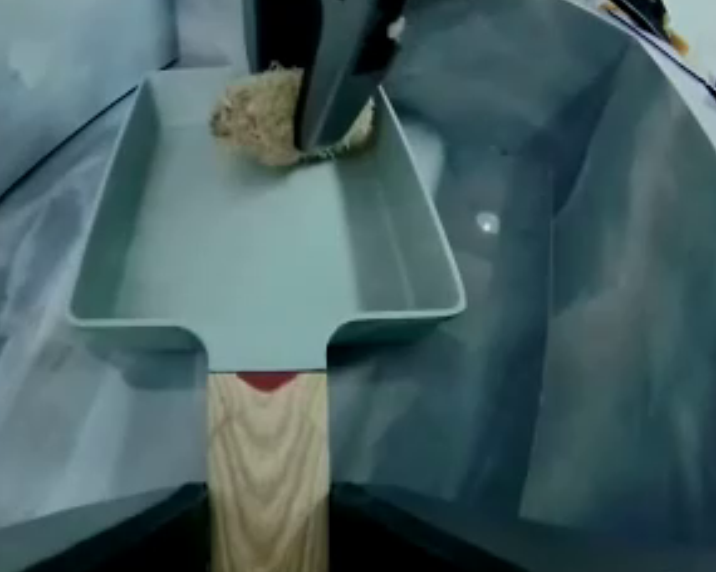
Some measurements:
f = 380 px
Prompt: How far does the camera sit from pixel x=154, y=297? Measure in centimetres. Use a full sentence.
Response: Pixel x=154, y=297 sits 16.2 cm from the camera.

Prompt: Quick one: pixel x=383, y=66 or pixel x=194, y=196, which is farther out from the camera? Use a full sentence.
Response: Between pixel x=194, y=196 and pixel x=383, y=66, the object deeper in the scene is pixel x=194, y=196.

Prompt: Judge whether pixel x=46, y=224 lies more than 40 cm away from the camera. Return a boolean.
Response: False

